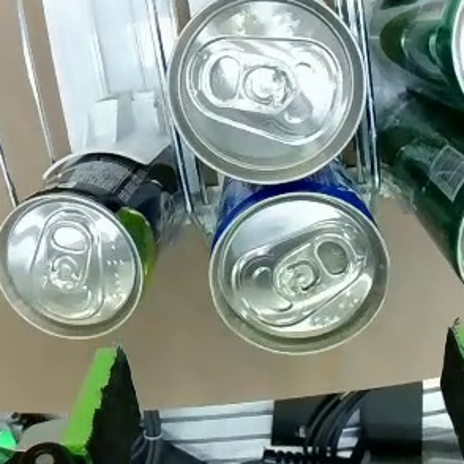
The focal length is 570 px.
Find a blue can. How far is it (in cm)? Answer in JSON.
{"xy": [299, 267], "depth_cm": 16.1}
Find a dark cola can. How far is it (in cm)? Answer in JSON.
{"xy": [67, 267], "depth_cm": 17.9}
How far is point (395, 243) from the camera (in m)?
0.312
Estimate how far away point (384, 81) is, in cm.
26.5
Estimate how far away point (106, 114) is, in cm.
24.6
